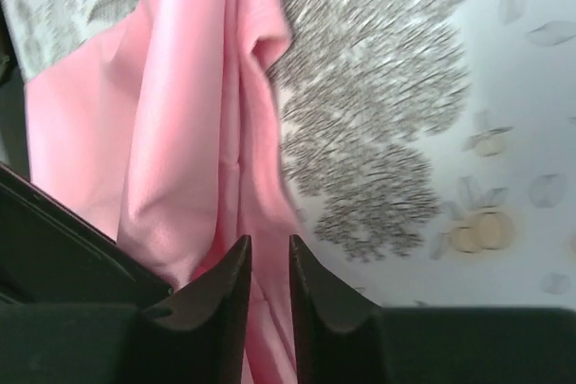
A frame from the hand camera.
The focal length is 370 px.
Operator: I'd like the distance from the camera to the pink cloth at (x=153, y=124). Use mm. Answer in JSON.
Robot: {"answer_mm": 110}
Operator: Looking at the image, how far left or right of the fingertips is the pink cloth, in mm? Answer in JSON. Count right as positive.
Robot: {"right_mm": -34}
